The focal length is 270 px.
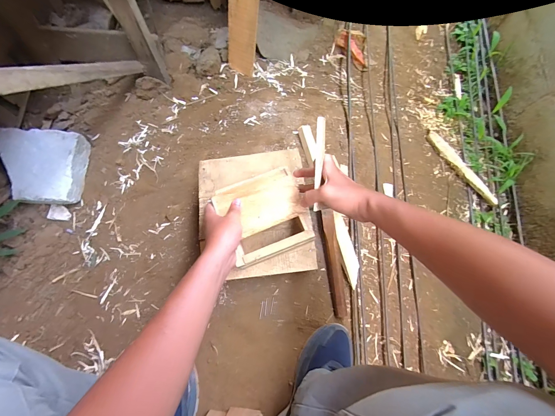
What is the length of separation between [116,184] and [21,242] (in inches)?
10.71

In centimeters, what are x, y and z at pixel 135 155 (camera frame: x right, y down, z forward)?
(-40.9, -15.0, 76.6)

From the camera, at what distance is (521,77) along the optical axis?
2.774 ft

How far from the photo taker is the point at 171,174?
0.746 metres

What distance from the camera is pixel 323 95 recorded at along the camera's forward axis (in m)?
0.883

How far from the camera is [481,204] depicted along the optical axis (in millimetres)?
802

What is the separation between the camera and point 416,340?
63.4cm

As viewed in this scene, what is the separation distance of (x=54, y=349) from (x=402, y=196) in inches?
37.79

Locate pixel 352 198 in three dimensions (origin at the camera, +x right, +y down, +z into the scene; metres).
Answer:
(0.109, -0.014, 0.386)

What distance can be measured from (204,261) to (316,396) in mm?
271

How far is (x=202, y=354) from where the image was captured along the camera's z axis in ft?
1.867

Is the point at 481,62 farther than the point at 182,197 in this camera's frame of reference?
Yes

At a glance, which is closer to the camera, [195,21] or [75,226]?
[75,226]

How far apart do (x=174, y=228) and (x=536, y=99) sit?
3.600 ft

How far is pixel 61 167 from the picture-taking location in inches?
28.02

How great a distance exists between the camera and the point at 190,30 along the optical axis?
3.045ft

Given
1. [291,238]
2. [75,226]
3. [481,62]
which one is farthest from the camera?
[481,62]

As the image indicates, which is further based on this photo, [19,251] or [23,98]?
[23,98]

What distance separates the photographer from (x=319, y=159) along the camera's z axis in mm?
423

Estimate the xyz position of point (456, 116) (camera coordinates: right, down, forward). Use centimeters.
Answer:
(64.1, -32.9, 95.2)

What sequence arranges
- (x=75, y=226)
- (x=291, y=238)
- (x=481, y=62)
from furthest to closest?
(x=481, y=62)
(x=75, y=226)
(x=291, y=238)

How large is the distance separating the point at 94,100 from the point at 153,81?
223 mm

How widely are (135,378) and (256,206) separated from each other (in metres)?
0.303
